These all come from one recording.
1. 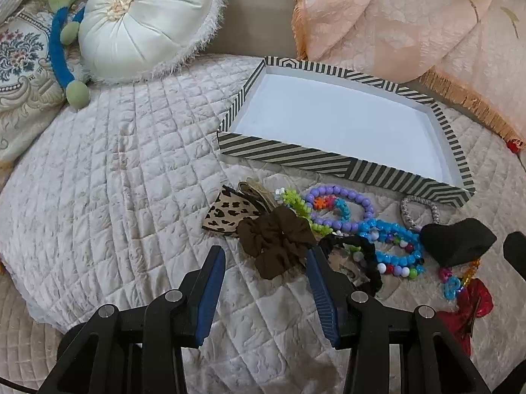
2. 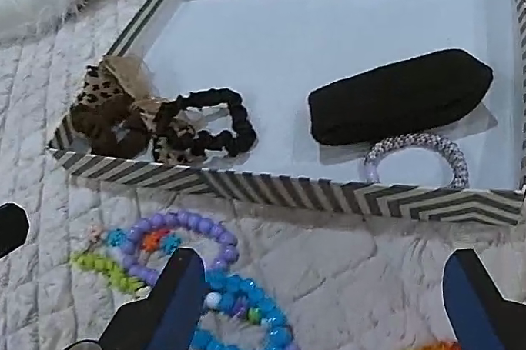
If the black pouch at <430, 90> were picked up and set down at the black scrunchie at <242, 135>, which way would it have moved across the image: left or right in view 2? left
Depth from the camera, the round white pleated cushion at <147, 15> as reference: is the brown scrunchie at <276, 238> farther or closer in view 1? closer
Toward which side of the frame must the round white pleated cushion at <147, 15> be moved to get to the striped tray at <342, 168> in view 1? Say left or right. right
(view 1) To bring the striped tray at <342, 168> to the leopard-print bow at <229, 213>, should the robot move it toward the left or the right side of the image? left
